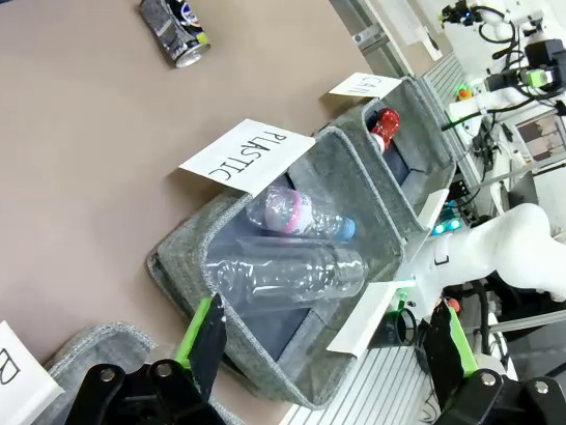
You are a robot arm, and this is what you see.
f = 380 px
1. Work out how far the black can at 174,25 is from the camera's viewpoint. Reply in plain English.
It's about 16.4 inches away.
2. Of the spot at 162,278 and the red can at 385,126, which sits deeper in the scene? Reply in plain English.
That would be the red can at 385,126.
3. Please tell me the depth of the spot at 553,210 as seen from the camera. Reply in plain English.
Looks like 93.4 inches.
4. Who is nearer to the camera, the spot at 40,206 or the spot at 395,102? Reply in plain English.
The spot at 40,206 sits closer.
5. Range to the spot at 135,163? Reply in plain English.
About 15.1 inches.
